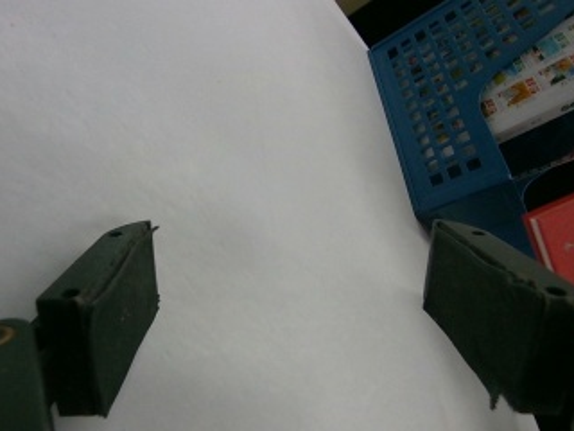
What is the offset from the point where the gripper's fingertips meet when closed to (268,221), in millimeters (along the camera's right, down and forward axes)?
(-11, -5, 54)

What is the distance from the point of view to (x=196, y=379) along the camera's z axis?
0.108 meters

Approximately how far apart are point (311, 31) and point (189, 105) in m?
0.225

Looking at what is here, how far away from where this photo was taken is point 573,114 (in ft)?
1.233

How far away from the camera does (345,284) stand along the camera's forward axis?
20.9 cm

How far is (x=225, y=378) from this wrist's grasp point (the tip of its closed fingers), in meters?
0.047

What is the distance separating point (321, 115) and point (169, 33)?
139 millimetres

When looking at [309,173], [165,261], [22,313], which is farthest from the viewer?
[309,173]

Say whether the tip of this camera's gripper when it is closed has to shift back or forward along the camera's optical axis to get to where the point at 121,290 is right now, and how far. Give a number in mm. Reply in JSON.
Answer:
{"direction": "back", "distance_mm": 45}

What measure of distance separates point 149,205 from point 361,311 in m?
0.139

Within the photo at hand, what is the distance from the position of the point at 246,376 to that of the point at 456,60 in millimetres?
431

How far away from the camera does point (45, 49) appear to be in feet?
0.342

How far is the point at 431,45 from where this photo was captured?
0.465m

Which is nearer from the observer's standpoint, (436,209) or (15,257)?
(15,257)

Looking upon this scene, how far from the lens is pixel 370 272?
246mm

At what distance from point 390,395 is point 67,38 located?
21.3cm

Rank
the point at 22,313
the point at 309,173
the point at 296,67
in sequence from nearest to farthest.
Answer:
the point at 22,313 < the point at 309,173 < the point at 296,67

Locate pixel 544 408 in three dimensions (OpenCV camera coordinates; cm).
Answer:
(4.5, 3.4, 7.1)

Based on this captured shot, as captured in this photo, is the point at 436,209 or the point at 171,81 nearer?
the point at 171,81

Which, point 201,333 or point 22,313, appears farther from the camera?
point 201,333

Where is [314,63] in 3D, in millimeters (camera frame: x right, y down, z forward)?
(21, -119, 307)

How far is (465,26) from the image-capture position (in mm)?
447

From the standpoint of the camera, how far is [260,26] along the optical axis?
0.242m

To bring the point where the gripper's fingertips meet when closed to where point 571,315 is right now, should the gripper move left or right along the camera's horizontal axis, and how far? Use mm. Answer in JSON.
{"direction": "right", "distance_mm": 43}

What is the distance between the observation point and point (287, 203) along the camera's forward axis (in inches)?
7.41

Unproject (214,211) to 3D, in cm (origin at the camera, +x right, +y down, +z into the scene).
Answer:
(-2.7, -0.2, 14.1)
